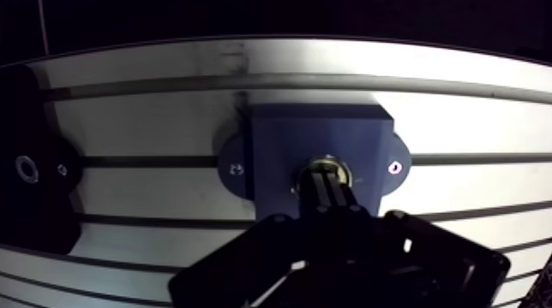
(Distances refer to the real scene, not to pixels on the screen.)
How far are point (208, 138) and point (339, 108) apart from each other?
7.8 cm

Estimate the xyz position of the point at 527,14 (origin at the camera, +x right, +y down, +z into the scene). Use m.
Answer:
(0.171, -0.094, 0.159)

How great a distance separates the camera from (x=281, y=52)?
6.77 inches

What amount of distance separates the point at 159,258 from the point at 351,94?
0.19 meters

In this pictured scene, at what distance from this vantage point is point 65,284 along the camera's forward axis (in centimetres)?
26.2

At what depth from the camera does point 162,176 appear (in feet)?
0.68

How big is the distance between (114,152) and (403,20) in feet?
0.65

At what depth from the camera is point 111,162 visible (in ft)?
0.68

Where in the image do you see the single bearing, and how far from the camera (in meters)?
(325, 162), 0.171 meters

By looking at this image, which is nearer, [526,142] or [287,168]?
[287,168]

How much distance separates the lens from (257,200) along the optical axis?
0.18m

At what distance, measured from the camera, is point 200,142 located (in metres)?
0.20

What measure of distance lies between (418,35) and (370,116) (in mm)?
60

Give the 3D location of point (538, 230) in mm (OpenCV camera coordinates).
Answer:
(261, 75, 242)

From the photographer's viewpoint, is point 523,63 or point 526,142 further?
point 526,142

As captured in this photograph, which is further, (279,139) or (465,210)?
(465,210)

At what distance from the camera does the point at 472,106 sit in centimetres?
18.6

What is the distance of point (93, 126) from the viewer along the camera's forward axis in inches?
7.44
